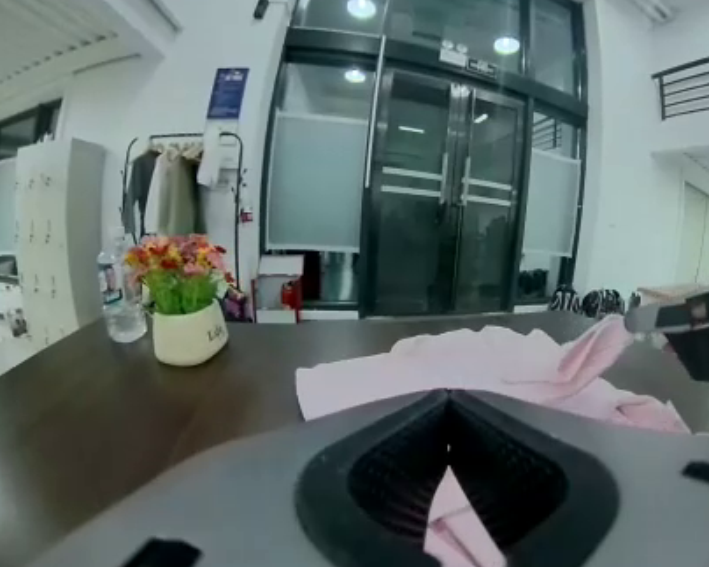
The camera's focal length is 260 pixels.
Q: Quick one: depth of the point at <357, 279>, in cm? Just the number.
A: 257.4
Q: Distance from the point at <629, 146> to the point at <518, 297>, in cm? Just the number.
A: 244.7
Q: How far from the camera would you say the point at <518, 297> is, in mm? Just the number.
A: 2695
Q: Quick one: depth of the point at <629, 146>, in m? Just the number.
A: 1.793
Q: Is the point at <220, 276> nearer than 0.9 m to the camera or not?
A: Yes.
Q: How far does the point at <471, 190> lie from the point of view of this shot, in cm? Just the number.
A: 231.6
